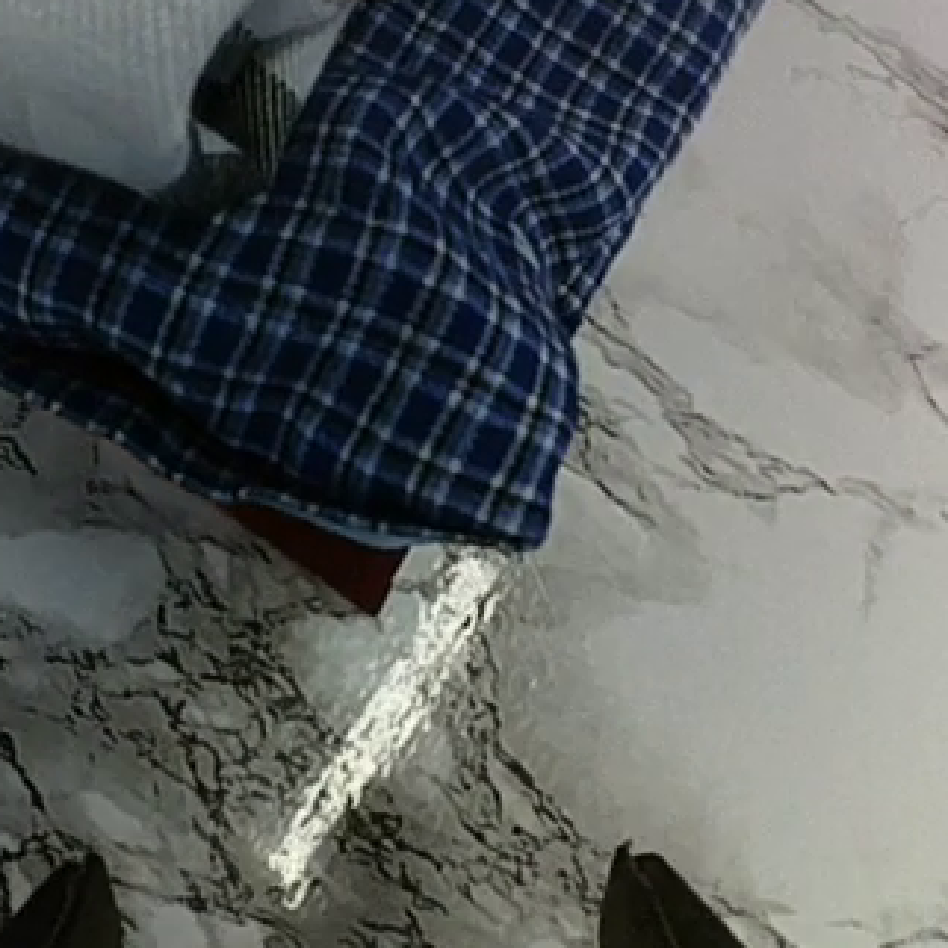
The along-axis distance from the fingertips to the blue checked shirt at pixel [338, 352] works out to 2.5 cm.
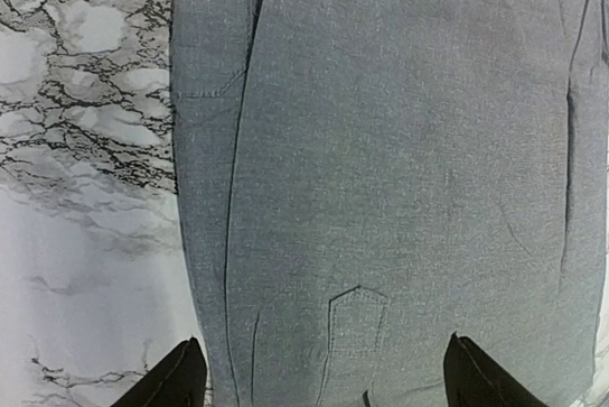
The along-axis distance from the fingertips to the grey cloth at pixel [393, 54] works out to 12.7 cm.
